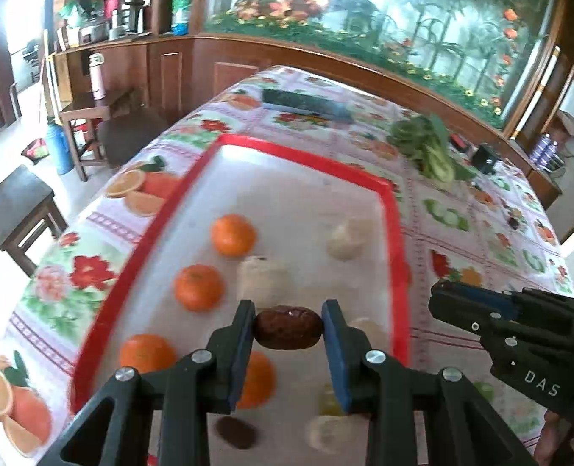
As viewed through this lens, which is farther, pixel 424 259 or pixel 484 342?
pixel 424 259

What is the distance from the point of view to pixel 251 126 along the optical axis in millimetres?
347

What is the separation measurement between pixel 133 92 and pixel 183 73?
0.290 m

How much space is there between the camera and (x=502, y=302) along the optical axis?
0.119 meters

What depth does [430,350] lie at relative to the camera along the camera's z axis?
0.187 metres

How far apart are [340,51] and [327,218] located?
3.807 ft

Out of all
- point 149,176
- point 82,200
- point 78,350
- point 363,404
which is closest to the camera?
point 363,404

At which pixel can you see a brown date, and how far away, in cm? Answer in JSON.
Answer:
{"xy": [288, 328], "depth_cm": 10.3}

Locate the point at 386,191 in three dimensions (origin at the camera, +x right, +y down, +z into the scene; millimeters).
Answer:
(110, -46, 270)

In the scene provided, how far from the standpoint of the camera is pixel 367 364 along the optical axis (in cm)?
6.9

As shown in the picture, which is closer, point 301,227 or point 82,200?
point 301,227

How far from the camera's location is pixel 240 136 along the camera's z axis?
27.1cm

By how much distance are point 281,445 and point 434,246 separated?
257 mm

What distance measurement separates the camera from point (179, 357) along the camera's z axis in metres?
0.146

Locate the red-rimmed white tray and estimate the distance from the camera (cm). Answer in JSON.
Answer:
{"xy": [291, 155], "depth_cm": 27.8}

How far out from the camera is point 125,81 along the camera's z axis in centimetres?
102.4

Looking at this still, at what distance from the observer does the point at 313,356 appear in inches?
6.56

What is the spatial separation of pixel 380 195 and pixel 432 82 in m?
1.201

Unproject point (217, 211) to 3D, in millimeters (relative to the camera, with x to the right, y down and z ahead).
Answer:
(-64, -20, 233)
